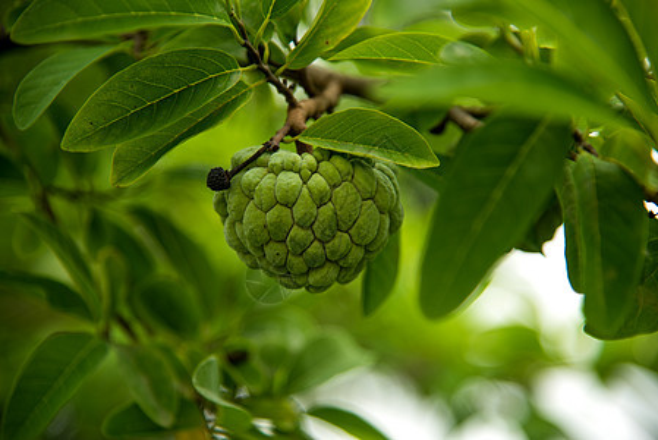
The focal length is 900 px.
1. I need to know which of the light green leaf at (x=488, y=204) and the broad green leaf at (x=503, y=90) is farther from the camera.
light green leaf
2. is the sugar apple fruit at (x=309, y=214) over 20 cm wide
No
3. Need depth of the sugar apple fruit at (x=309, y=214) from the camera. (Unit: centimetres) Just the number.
38.6
